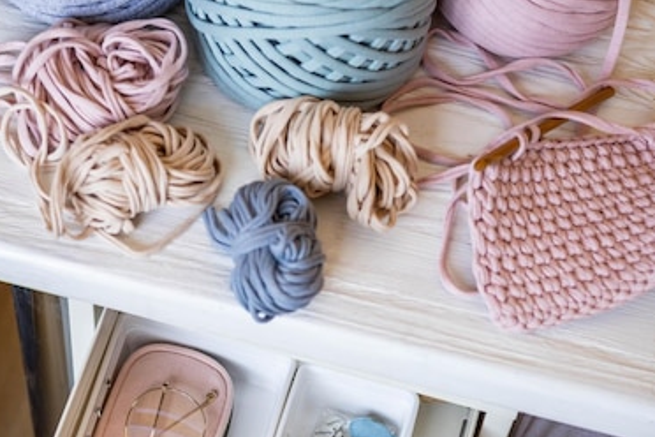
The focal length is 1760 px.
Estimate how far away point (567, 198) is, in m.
1.058
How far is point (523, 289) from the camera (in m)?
1.026
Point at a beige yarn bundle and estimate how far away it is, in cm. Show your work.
Location: (127, 178)
Edge pixels: (41, 199), (213, 155)
Apparent span = sqrt((213 - 41)^2 + (199 - 155)^2) = 178 px
Actual span ≈ 10.4 cm
Distance from the camera = focal length * actual span / apparent span = 1760 * 10.4 / 178 = 102.8 cm
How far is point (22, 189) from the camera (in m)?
1.054
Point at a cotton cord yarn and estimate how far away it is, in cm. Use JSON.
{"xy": [78, 80], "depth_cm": 103.8}
